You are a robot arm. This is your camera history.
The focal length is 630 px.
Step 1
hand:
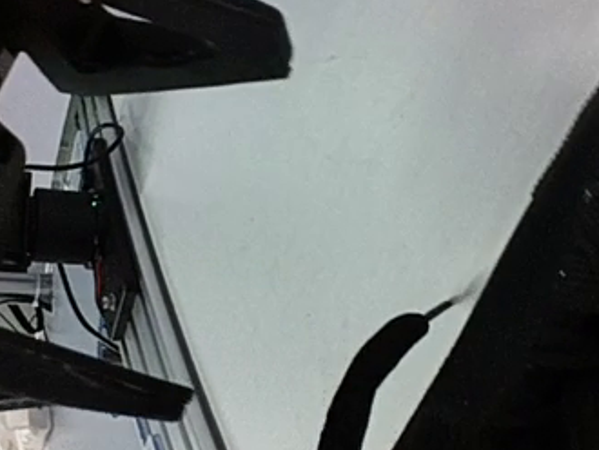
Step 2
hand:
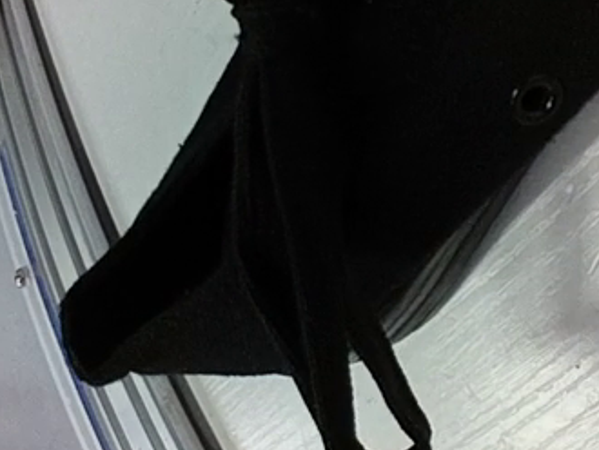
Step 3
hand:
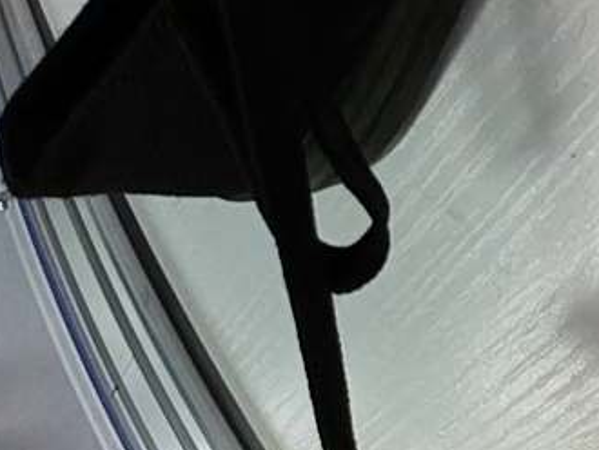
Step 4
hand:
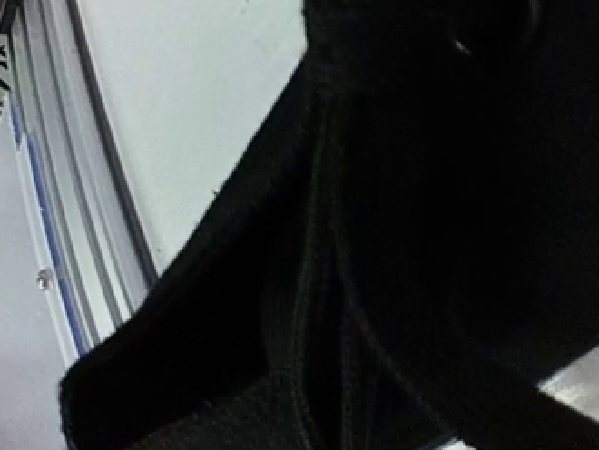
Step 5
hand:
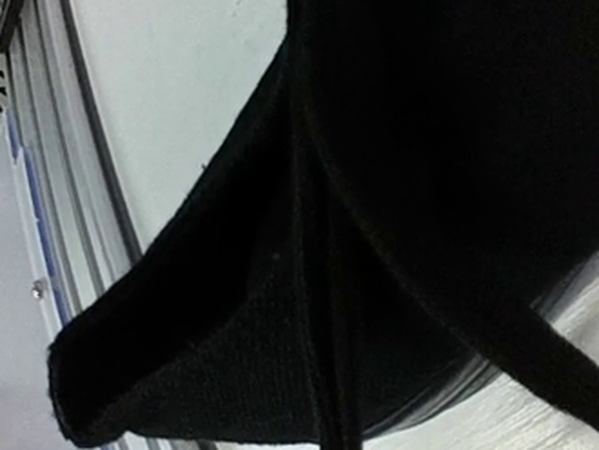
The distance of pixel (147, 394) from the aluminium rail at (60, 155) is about 22.7 cm.
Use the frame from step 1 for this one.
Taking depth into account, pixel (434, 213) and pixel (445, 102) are 3.8 cm apart.
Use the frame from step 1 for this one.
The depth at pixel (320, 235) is 26.9 cm.
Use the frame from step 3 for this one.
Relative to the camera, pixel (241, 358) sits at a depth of 19.6 cm.
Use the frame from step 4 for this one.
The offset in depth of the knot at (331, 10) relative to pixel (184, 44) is -15.8 cm.
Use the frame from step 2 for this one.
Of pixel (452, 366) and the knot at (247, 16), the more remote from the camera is pixel (452, 366).
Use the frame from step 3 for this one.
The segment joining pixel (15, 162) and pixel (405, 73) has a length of 7.6 cm.
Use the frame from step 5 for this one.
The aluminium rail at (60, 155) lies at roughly 29.1 cm from the camera.
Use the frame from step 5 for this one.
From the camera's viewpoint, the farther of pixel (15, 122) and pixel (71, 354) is pixel (15, 122).
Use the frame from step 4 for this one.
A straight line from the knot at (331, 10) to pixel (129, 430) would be 7.6 cm long.
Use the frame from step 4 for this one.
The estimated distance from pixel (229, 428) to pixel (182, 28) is 16.2 cm.
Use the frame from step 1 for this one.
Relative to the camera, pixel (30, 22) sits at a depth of 12.8 cm.
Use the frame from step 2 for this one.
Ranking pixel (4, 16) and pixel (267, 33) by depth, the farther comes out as pixel (4, 16).
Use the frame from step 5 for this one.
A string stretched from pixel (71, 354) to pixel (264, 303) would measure 4.5 cm.
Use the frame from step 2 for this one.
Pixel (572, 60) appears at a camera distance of 7.8 cm.
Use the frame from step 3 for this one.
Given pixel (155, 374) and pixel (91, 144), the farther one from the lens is pixel (155, 374).
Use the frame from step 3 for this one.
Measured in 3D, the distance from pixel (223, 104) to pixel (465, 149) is 5.6 cm.
